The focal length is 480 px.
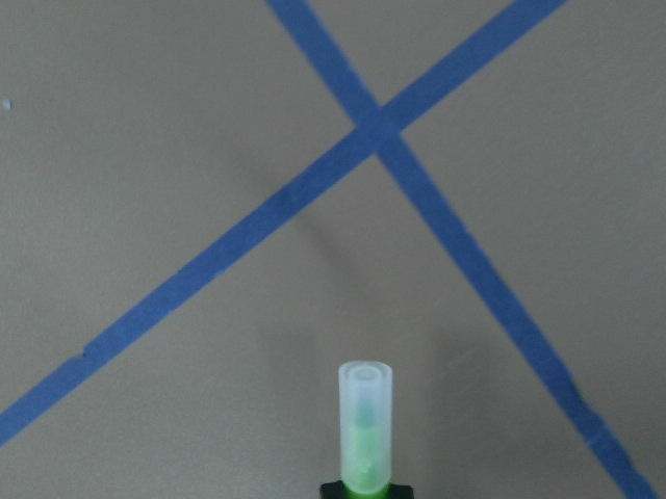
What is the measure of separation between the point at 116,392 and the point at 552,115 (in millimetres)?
201

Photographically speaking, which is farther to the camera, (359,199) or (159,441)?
(159,441)

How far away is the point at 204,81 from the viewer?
0.17m

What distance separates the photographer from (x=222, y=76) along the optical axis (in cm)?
17.4

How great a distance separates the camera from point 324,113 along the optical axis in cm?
17.5

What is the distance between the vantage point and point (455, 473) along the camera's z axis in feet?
0.66

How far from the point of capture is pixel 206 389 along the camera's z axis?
19.8cm

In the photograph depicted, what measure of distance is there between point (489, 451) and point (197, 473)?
0.12m

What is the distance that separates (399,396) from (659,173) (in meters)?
0.13

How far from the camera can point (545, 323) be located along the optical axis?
0.19m

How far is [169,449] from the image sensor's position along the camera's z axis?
0.20 m

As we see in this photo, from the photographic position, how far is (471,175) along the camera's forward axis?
17.7 centimetres

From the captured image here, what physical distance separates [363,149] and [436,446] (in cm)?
12.3

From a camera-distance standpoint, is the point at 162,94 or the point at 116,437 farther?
the point at 116,437

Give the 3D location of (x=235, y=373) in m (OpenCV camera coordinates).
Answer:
(-0.039, 0.050, 0.196)

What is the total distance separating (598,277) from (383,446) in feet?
0.34

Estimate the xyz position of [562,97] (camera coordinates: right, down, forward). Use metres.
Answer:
(0.081, -0.055, 0.171)

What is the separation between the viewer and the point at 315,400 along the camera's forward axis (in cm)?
19.6

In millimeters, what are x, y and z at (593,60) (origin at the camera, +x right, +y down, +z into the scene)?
(91, -67, 168)

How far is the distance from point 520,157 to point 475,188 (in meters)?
0.02
